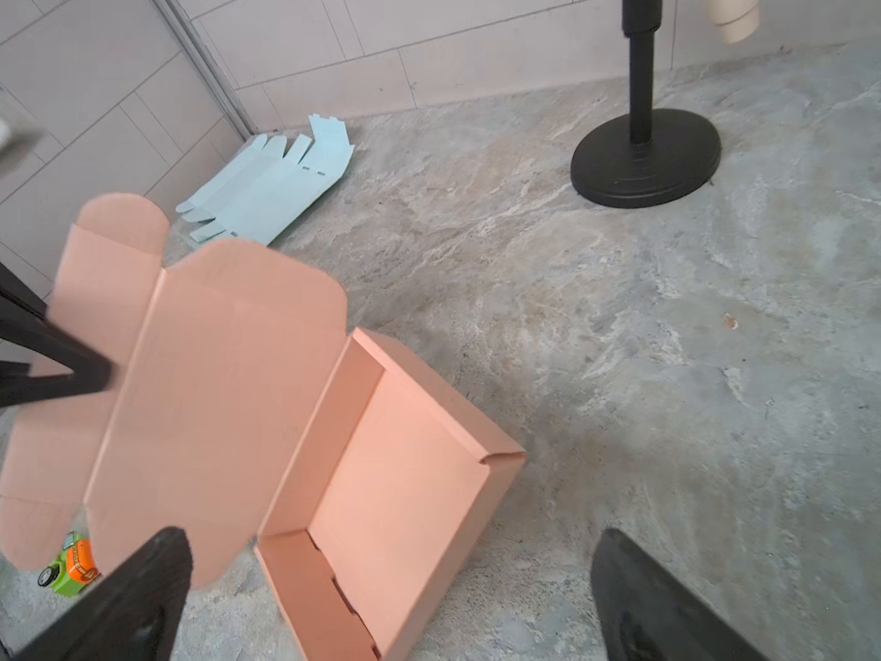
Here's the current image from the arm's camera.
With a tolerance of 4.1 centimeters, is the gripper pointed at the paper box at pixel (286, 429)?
no
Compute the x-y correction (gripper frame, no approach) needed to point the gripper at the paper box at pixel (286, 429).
left by 5.2 centimeters; down by 8.3 centimeters
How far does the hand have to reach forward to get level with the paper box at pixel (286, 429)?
13.3 centimeters
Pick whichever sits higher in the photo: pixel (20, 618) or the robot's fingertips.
the robot's fingertips
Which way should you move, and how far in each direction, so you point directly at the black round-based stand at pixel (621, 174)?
right by 21.2 centimeters; up by 1.8 centimeters
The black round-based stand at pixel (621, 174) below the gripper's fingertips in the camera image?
no
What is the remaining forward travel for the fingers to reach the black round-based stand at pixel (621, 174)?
31.4 centimeters
